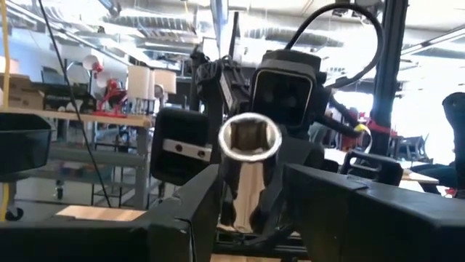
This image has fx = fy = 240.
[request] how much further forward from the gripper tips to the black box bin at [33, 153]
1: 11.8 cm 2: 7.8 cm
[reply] 1: 11.8 cm
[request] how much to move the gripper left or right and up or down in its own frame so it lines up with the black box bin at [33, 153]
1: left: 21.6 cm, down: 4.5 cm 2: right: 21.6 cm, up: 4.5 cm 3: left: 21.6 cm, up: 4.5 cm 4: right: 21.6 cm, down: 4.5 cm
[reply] 1: left: 21.6 cm, down: 4.5 cm
